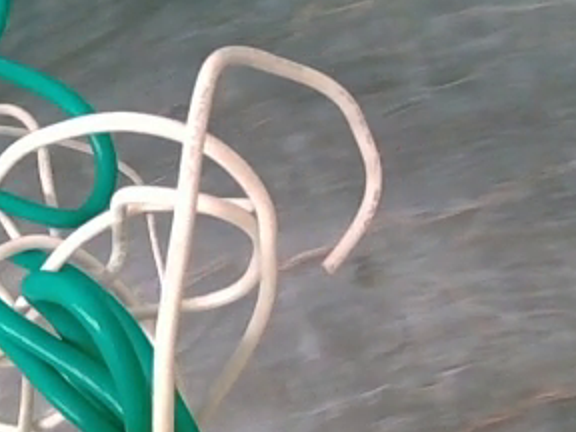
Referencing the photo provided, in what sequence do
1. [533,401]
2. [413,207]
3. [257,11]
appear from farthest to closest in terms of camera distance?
[257,11] → [413,207] → [533,401]

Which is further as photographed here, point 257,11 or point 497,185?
point 257,11

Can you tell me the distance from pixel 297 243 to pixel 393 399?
4.6cm

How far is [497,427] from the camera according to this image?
7.15 inches

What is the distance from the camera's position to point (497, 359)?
185 mm

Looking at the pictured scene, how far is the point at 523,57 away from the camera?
0.201m

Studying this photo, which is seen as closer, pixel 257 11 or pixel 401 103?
pixel 401 103

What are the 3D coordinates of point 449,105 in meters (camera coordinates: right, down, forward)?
(0.040, -0.028, 0.204)

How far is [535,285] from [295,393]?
0.204 feet

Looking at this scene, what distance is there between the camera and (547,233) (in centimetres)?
18.9

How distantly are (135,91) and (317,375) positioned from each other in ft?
0.339

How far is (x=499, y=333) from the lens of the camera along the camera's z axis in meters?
0.187

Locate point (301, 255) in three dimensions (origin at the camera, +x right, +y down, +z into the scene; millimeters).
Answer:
(3, 10, 207)

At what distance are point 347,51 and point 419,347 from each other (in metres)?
0.082

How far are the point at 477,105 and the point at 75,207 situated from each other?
119 millimetres

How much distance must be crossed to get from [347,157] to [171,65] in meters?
0.065

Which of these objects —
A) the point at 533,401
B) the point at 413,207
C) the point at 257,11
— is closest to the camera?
the point at 533,401

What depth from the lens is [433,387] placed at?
188mm

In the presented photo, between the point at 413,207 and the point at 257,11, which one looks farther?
the point at 257,11

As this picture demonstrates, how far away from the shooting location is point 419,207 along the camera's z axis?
200mm

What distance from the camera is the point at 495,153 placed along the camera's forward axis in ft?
0.648

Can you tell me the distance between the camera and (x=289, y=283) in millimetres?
206

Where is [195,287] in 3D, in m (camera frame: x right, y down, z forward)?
(-0.026, 0.020, 0.214)
